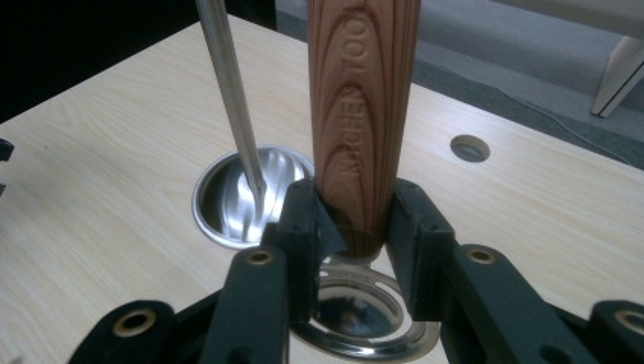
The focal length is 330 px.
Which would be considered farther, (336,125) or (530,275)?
(530,275)

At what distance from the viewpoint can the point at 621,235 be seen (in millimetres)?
350

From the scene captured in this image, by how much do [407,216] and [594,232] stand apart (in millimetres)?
385

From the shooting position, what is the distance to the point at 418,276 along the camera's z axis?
3.12 inches

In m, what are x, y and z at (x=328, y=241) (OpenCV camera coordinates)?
(0.002, 0.018, 0.097)

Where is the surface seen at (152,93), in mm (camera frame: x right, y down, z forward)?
(-254, -133, 495)

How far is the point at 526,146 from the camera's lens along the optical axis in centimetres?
43.0

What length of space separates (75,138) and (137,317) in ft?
1.596

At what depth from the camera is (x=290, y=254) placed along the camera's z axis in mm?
78

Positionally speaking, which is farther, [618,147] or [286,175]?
[618,147]

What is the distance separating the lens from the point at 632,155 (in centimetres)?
139.3

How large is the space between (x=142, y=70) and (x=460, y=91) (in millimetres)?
1508

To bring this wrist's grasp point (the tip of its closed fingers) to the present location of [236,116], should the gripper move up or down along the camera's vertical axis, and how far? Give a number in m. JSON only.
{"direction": "up", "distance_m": 0.066}

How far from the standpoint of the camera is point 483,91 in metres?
1.639

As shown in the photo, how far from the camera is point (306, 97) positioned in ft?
1.591

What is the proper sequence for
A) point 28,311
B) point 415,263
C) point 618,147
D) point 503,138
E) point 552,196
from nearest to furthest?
point 415,263 < point 28,311 < point 552,196 < point 503,138 < point 618,147

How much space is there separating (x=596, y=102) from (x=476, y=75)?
1.814 ft

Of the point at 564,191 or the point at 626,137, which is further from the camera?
the point at 626,137

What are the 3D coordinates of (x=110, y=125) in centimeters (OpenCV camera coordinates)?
(-29.2, -7.8, 45.3)

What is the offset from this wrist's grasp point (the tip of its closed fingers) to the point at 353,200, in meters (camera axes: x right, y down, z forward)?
(0.000, -0.001, -0.020)

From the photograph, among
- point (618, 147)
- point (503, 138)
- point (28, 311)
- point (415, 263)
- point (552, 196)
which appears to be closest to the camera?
point (415, 263)

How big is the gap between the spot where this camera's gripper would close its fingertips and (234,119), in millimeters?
219

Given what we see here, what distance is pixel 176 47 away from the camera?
567 mm

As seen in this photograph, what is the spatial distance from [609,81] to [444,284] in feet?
6.655

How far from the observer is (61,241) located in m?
0.347

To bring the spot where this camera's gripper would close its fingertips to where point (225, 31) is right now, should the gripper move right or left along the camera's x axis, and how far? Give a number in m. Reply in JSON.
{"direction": "left", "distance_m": 0.078}

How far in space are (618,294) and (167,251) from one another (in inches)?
17.49
